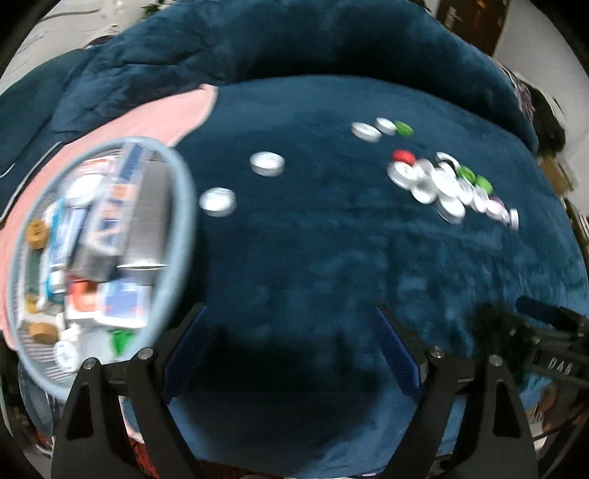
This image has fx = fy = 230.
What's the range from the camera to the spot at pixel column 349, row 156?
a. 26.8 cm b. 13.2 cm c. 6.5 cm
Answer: a.
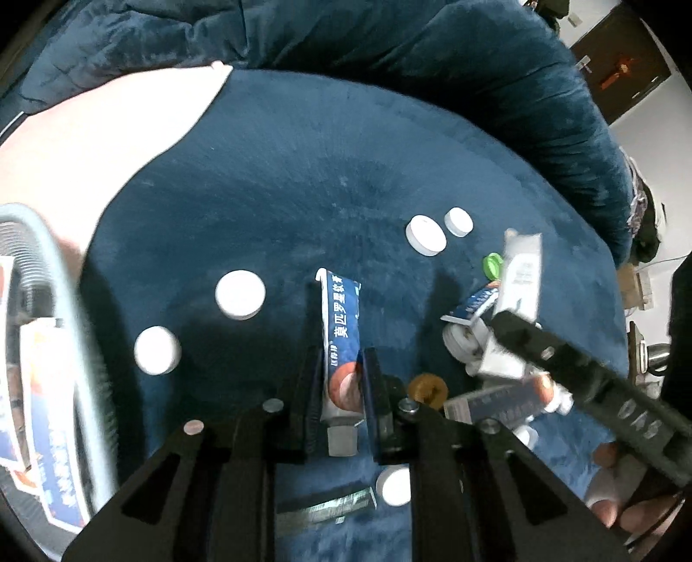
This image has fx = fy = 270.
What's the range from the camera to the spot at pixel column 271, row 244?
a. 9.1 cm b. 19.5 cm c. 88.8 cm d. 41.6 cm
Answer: b.
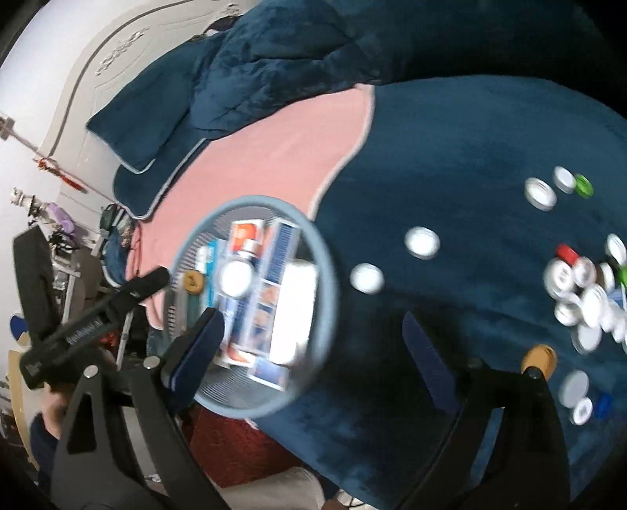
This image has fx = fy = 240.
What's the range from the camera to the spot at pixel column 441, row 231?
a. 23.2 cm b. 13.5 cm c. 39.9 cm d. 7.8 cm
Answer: a.
